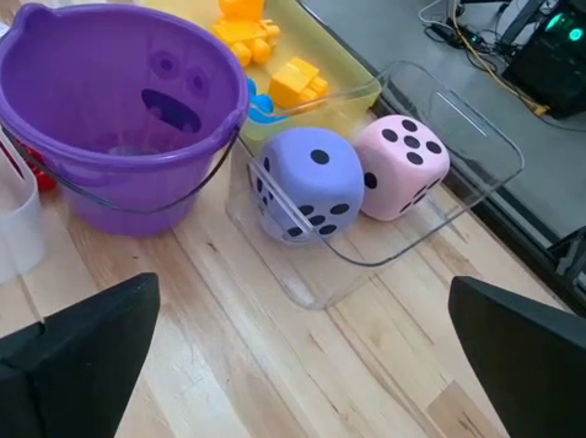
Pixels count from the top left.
[request] If this photo is mirrored horizontally, which side of the purple die at (304, 184) will the pink die at (404, 166) be on, right or left? Return JSON.
[reply] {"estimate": "left"}
[request] To hold on to the pink die at (404, 166) for as long as possible while panning, which way should the camera go, right or left? Return JSON.
[reply] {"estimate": "right"}
